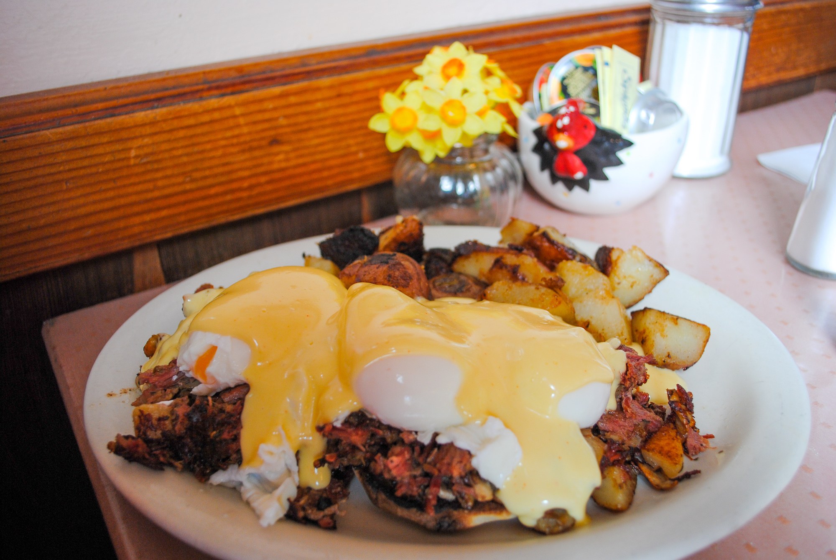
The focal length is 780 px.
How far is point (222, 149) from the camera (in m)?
0.412
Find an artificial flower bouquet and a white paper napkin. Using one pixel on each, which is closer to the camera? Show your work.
Artificial flower bouquet: at (447, 103), depth ≈ 41.6 cm
White paper napkin: at (792, 161), depth ≈ 54.4 cm
Comparison: 41.6 < 54.4
Answer: artificial flower bouquet
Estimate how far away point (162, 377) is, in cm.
29.2
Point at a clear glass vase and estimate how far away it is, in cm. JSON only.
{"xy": [460, 185], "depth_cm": 45.1}
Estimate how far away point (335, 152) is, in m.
0.452
